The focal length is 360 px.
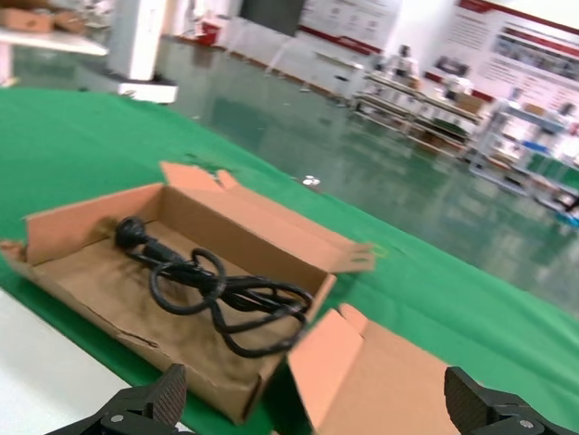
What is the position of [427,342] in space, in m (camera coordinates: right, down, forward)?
(0.169, 0.153, 0.440)

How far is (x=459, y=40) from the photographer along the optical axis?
574.7cm

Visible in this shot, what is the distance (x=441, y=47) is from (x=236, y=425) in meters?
6.788

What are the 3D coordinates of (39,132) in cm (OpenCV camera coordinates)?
(-40.0, -13.6, 57.9)

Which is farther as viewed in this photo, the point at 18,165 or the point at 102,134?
the point at 102,134

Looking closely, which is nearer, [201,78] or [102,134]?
[102,134]

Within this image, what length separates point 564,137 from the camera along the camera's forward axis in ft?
16.728

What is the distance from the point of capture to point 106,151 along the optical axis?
0.603m

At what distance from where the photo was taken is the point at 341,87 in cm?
621.0

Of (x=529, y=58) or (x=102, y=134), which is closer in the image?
(x=102, y=134)

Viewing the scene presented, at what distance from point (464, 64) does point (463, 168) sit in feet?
5.618

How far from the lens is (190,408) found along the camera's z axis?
10.52 inches

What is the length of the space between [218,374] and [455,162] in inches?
241.09

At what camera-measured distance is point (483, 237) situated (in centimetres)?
339.8

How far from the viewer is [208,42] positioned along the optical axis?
20.840 ft

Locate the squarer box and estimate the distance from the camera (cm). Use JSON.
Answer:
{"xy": [70, 226], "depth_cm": 34.7}

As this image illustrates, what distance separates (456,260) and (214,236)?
0.490m

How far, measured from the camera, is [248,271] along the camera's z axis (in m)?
0.441
